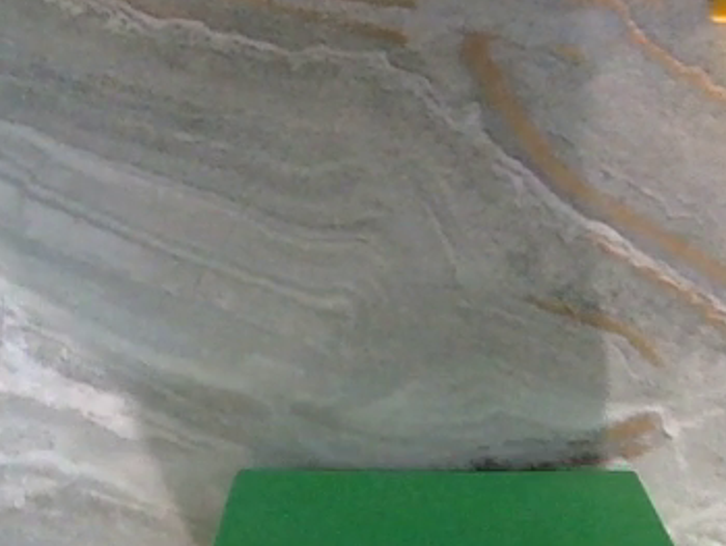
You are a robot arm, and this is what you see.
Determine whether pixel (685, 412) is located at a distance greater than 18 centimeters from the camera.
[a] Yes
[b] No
b
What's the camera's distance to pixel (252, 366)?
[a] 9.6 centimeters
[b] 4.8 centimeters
a
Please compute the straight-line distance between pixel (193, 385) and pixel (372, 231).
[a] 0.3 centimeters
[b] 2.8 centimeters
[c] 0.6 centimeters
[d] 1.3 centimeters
b
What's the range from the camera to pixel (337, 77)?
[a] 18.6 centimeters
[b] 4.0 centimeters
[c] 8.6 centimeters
c
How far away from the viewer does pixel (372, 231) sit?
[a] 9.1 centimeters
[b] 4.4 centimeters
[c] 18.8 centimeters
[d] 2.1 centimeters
a
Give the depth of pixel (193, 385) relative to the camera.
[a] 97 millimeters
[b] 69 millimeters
a
